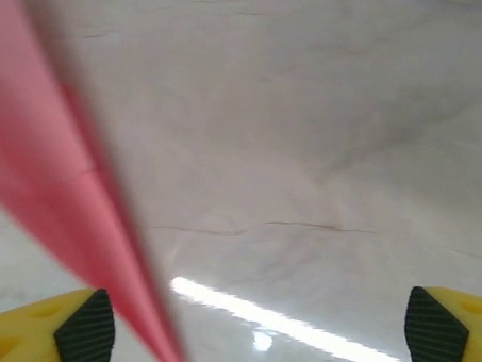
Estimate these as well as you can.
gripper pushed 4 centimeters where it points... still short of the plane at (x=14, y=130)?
Yes.
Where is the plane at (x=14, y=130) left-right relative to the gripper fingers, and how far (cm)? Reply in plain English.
That's 11.3 centimeters to the left.
